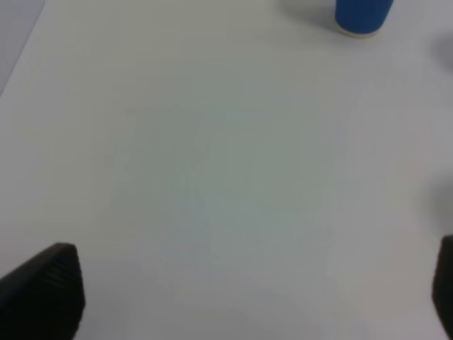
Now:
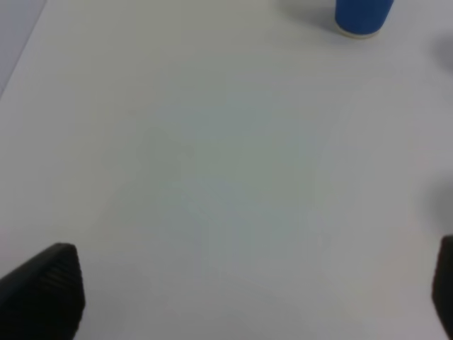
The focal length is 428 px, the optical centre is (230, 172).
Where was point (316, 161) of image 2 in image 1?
[316, 161]
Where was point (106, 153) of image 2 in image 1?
[106, 152]
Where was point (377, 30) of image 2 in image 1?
[377, 29]
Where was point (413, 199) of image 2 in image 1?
[412, 199]
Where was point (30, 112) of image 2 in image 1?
[30, 111]
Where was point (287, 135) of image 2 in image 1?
[287, 135]
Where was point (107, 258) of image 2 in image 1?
[107, 257]
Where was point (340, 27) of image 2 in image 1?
[340, 26]
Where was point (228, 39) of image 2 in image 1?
[228, 38]
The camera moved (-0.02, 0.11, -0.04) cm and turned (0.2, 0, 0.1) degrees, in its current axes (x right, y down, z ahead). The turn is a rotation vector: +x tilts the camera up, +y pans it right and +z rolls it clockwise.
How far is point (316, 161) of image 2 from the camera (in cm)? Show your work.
Match in image 1: (316, 161)
Lens distortion: small
Corrected for the turn = (316, 161) rotated by (-0.2, 0, -0.1) degrees = (316, 162)
Shift in y = 162 - 161 = 1 px, too small to triangulate
Depth: about 37.7 cm
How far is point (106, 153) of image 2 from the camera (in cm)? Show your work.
Match in image 1: (106, 152)
Lens distortion: small
Corrected for the turn = (106, 152) rotated by (-0.2, 0, -0.1) degrees = (106, 154)
Shift in y = 154 - 153 = 1 px, too small to triangulate
Depth: about 38.5 cm
